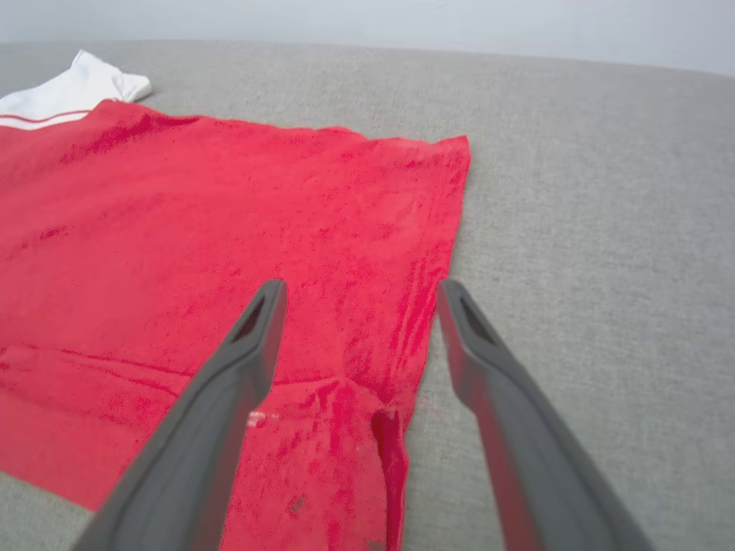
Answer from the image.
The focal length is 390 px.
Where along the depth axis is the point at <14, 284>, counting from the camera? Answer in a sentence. The camera is 22.3 cm from the point at <14, 284>.
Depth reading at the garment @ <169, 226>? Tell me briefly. Roughly 23.6 cm from the viewpoint.
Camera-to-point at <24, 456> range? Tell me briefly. Around 17.9 cm.
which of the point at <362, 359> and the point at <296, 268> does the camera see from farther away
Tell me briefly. The point at <296, 268>.
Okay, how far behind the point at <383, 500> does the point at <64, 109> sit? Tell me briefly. 17.1 cm farther.
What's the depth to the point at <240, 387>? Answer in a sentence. The depth is 7.7 cm.
